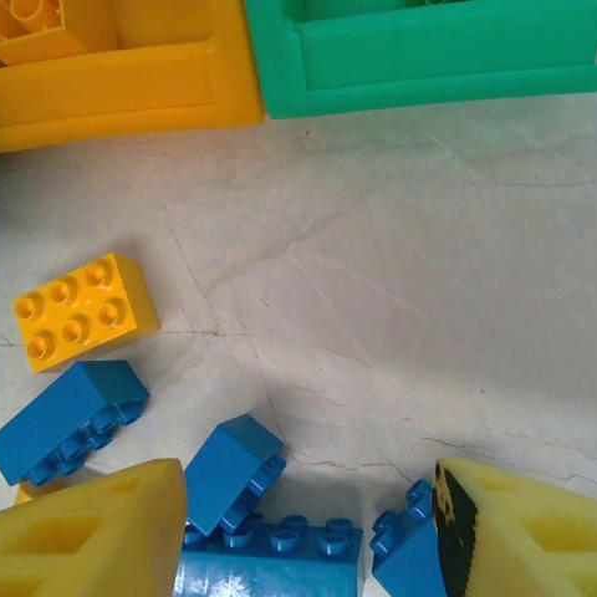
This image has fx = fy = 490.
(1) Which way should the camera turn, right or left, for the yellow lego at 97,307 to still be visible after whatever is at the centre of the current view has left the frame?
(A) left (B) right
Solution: A
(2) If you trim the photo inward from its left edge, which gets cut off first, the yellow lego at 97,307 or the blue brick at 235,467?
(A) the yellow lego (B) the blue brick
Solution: A
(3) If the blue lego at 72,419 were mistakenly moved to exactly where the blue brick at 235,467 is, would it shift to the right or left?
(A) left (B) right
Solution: B
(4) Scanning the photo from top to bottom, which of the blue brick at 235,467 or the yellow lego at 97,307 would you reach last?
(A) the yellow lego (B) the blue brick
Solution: B
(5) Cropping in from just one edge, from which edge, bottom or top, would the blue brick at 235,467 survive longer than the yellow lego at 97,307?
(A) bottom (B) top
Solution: B
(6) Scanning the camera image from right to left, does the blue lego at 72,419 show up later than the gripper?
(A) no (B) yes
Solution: B
